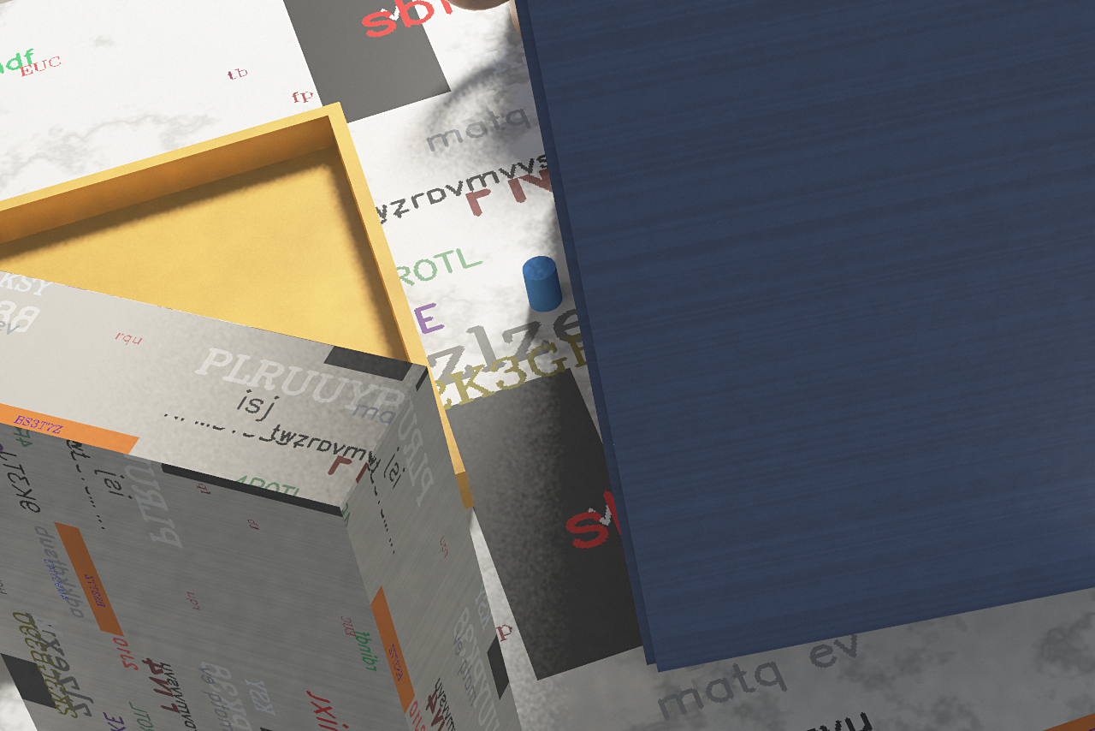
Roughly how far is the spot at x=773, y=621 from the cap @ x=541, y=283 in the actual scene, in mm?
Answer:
Approx. 201 millimetres
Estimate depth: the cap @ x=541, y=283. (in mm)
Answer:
Approx. 1123 millimetres
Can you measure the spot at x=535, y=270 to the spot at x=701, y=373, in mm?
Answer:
Approx. 243 millimetres
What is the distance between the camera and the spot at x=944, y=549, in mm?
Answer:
Approx. 974 millimetres
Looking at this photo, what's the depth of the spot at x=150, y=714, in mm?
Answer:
Approx. 941 millimetres
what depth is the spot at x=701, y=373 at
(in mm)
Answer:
Approx. 893 millimetres
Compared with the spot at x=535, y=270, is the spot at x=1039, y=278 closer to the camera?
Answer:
Yes
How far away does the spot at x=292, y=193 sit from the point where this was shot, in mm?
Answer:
Approx. 1204 millimetres
